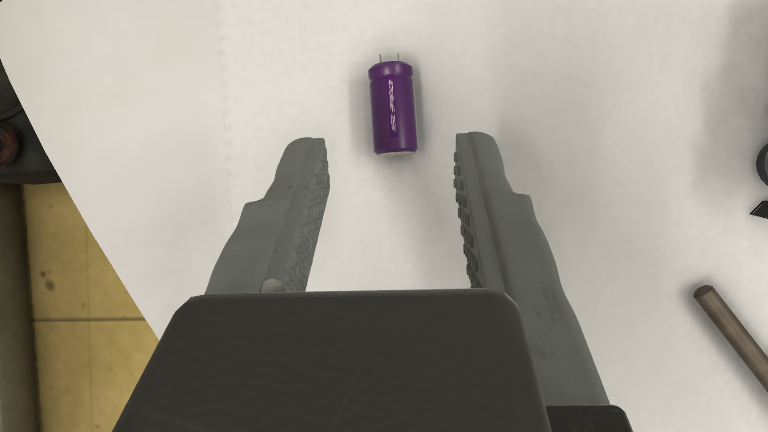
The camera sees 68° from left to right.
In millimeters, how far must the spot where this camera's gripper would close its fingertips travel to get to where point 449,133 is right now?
73

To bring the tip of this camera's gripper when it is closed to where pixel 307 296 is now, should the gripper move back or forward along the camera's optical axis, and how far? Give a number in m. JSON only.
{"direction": "back", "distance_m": 0.117}

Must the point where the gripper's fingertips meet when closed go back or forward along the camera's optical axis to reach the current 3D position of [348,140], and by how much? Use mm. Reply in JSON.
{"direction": "forward", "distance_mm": 69}

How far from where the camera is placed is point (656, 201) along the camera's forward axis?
0.230m

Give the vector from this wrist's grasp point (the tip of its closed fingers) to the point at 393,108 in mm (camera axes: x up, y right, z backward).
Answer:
(25, 2, -50)

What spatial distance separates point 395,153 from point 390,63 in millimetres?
35

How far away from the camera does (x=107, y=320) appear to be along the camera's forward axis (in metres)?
1.020

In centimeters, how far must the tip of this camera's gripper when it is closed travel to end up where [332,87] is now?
8.2

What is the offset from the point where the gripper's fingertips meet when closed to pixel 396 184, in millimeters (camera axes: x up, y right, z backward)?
(-3, 3, -68)

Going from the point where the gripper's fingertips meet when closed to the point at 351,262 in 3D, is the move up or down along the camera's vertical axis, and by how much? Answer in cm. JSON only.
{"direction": "down", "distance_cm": 3.6}

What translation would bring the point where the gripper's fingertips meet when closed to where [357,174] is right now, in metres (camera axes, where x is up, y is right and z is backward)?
(0.001, -0.013, -0.069)

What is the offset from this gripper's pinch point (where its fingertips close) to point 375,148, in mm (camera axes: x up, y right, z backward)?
(10, -5, -55)

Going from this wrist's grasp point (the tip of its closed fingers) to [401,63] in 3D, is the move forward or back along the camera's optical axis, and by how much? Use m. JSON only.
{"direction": "forward", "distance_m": 0.051}

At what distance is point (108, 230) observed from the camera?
0.245 m

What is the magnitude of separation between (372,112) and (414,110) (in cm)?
1.7

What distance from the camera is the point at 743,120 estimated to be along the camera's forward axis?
227 mm

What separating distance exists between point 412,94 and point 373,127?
0.065 feet

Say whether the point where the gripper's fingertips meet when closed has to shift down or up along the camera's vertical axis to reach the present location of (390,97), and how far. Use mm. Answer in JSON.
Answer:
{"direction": "up", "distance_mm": 29}

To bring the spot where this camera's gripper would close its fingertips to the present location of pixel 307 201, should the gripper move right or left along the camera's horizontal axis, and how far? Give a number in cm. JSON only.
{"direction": "left", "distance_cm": 2.0}

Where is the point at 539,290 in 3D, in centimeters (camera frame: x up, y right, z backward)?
(-1.3, 2.7, -10.0)
